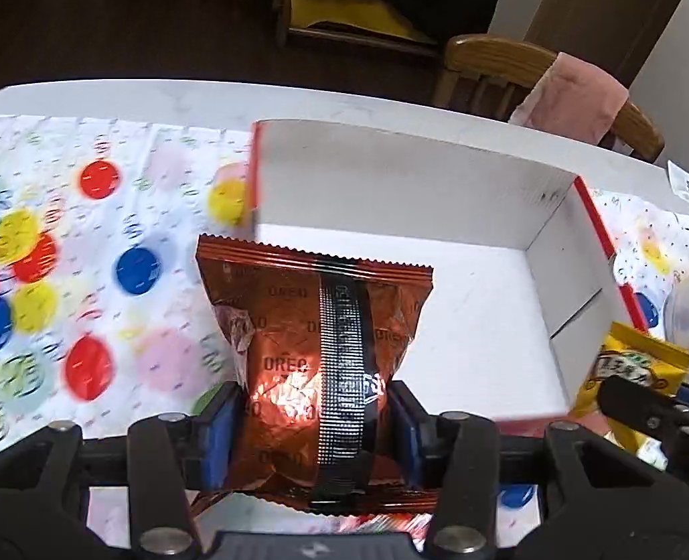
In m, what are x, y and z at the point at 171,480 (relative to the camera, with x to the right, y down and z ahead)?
(-0.028, 0.033, 0.074)

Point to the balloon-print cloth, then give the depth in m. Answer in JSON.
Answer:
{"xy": [4, 256], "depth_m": 0.342}

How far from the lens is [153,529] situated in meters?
0.061

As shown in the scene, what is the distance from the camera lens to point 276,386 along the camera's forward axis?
0.436 feet

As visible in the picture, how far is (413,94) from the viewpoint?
192.7 cm

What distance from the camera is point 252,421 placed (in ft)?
0.423

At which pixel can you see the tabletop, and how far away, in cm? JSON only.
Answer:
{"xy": [131, 98], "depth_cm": 48.6}

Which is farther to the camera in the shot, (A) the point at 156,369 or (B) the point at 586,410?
(A) the point at 156,369

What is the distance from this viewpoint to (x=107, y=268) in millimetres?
362

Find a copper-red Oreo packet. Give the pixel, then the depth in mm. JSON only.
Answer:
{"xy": [313, 357], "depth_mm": 138}

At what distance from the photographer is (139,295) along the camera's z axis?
0.357 metres

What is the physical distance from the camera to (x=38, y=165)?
40.3cm

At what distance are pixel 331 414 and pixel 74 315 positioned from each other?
280 mm

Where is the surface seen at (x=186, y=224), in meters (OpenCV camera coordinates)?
(-0.132, -0.047, 0.405)

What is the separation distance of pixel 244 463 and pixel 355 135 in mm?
286

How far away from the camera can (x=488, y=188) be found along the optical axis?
0.414 meters

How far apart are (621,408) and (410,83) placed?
6.541ft

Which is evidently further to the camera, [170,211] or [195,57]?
[195,57]

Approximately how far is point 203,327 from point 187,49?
1.812 m

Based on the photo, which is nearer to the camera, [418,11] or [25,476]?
[25,476]
